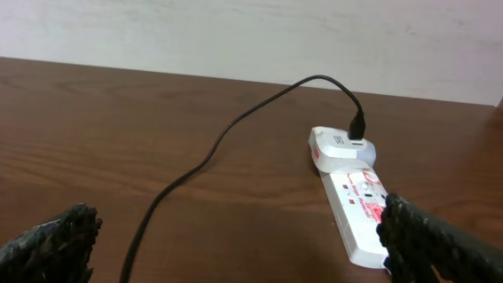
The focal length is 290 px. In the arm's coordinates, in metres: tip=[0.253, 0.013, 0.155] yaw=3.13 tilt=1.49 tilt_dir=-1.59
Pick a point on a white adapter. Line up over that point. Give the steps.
White adapter: pixel (343, 155)
Going straight down, the gripper lands: below the picture
Offset right in the picture ≈ 0.137 m
Offset up in the picture ≈ 0.202 m
Picture right, in the arm's axes = (cos(yaw), sin(yaw)) = (cos(3.13), sin(3.13)) = (-1.000, 0.012)
Picture up, in the arm's axes = (-sin(yaw), cos(yaw)) = (-0.012, -1.000)
Move = offset right · picture right + offset up · picture up = 0.137 · (-1.000, 0.012) + 0.202 · (-0.012, -1.000) = (-0.139, -0.200) m
Target = tip + move = (0.253, 0.013) + (-0.139, -0.200) = (0.114, -0.187) m
Length of the move = √((-0.139)² + (-0.200)²) = 0.244 m
Already lined up (within 0.02 m)? 0.244 ≥ 0.02, so no
